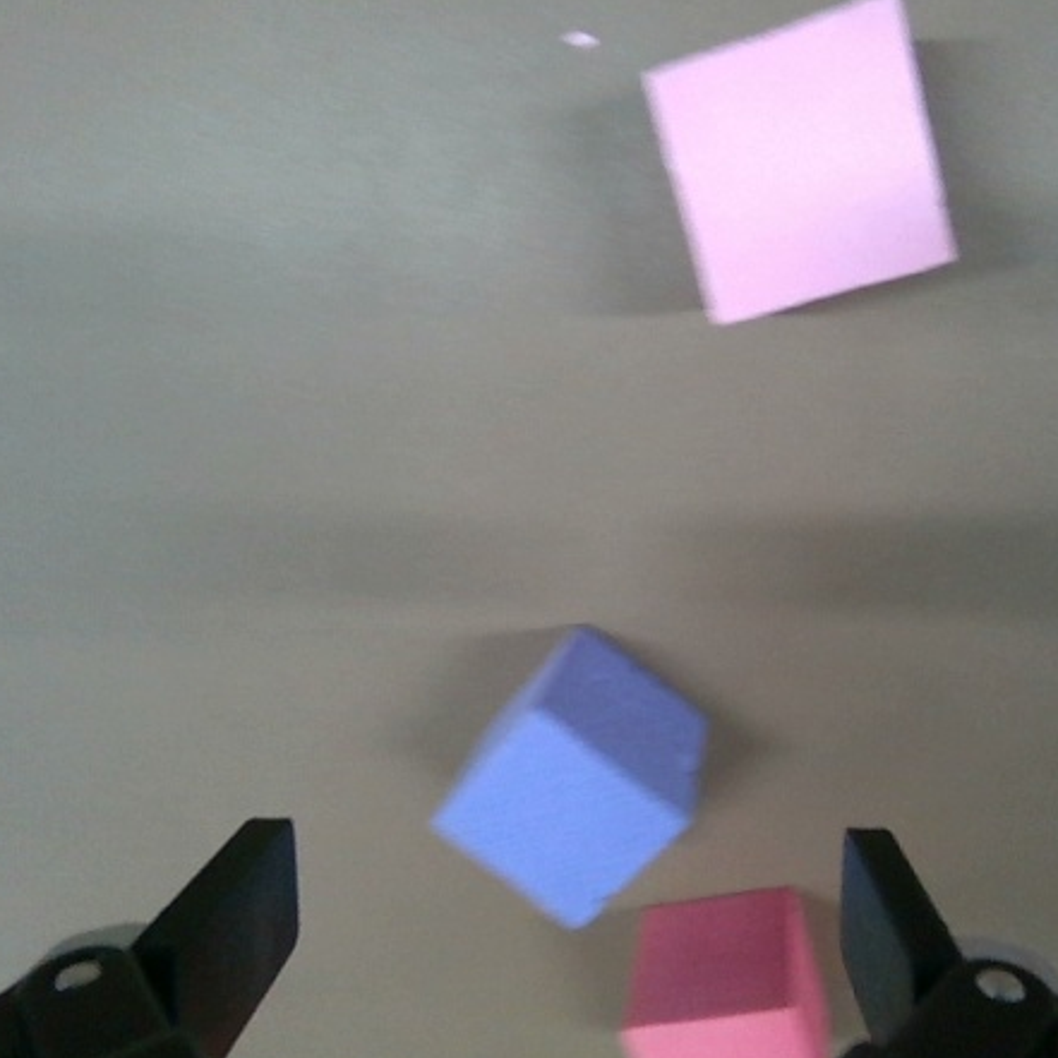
Q1. Would a 10 centimetres slot accommodate the pink cube at 802,159 widthwise?
(a) No
(b) Yes
A1. b

